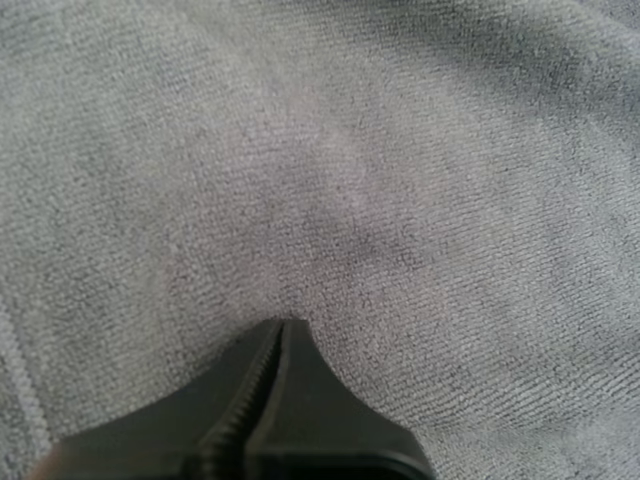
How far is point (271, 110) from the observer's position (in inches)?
5.47

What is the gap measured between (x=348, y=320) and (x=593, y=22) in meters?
0.167

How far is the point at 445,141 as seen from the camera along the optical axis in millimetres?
153

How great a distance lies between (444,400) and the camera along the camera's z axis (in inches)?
5.77

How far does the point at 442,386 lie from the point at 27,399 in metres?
0.135

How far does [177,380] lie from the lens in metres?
0.122

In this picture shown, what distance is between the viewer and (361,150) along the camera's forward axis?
148 mm

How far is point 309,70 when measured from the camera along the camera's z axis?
0.480ft

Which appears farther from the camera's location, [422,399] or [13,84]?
[422,399]

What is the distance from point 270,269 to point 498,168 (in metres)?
0.100

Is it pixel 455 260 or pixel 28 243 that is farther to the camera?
pixel 455 260

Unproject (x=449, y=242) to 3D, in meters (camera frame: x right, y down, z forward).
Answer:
(0.046, 0.003, 0.144)

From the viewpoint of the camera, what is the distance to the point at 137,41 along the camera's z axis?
0.421ft

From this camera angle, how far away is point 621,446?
15.2cm

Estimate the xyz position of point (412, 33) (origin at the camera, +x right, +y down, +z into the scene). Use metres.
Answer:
(0.035, -0.082, 0.157)

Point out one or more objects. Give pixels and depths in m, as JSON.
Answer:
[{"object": "towel", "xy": [400, 180], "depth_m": 0.148}]

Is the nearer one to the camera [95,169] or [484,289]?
[95,169]
